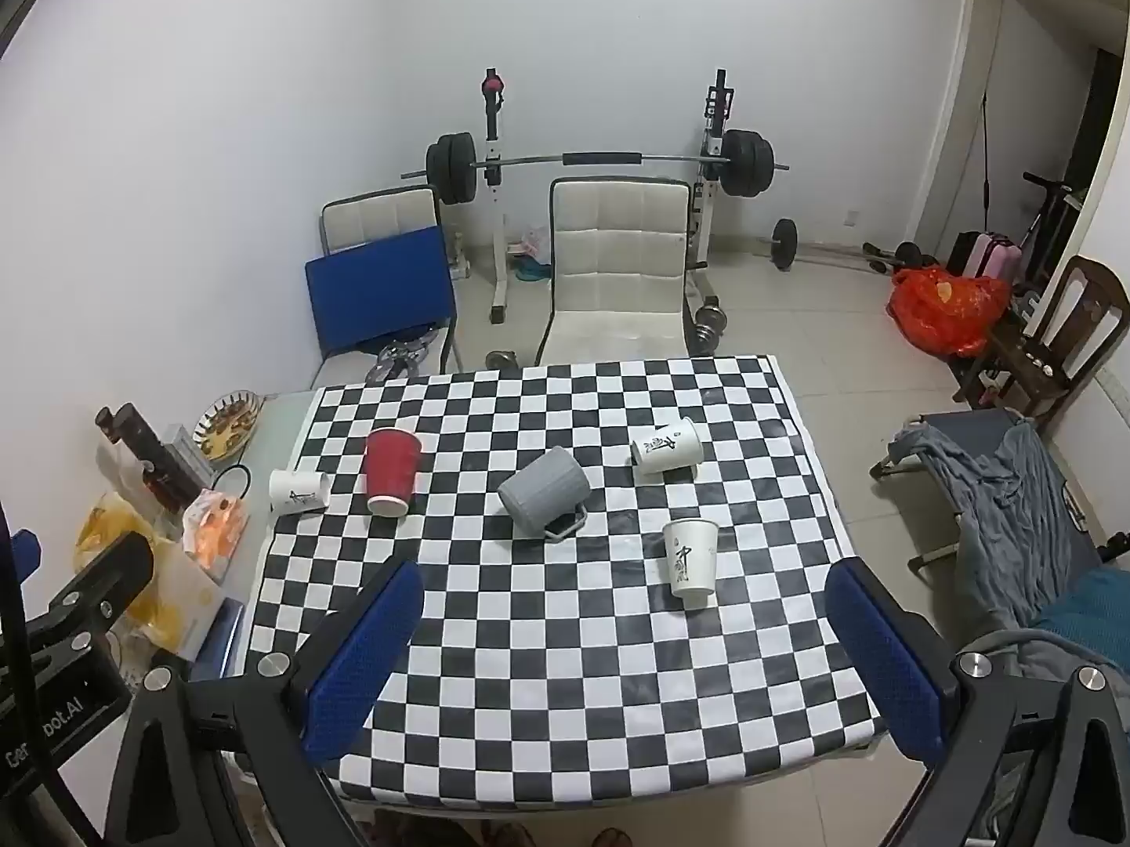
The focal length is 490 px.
Operator: in the frame, does the black-and-white checkered cloth at (559, 677) sit left or right of the white paper cup at (294, 490)?
Robot: right
Operator: Would a person carrying the white paper cup at (294, 490) over to the gray mug at (550, 486) have to move it toward the right or the left side of the photo?
Robot: right
Operator: Does the gray mug at (550, 486) measure over 20cm across? Return a boolean.
Robot: false
Operator: Relative to the white paper cup at (294, 490), is the black-and-white checkered cloth at (559, 677) up or down in the image?
Robot: down
Operator: In the image, should the black-and-white checkered cloth at (559, 677) move up or down to reach the red paper cup at (393, 450)?
Robot: up
Operator: The gray mug at (550, 486) stays where it is. Does the black-and-white checkered cloth at (559, 677) need to move up or down in the image to get there?
Robot: up
